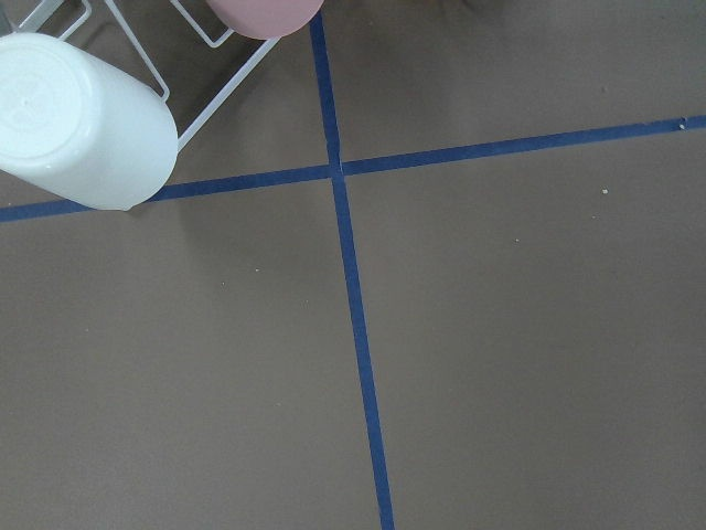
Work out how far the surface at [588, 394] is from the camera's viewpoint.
Looking through the camera, the surface at [588, 394] is about 38.8 cm away.
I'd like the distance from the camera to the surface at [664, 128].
The distance from the camera to the surface at [664, 128] is 38.4 cm.
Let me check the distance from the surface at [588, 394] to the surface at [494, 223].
A string stretched from the surface at [588, 394] to the surface at [494, 223] would measure 14.9 cm.
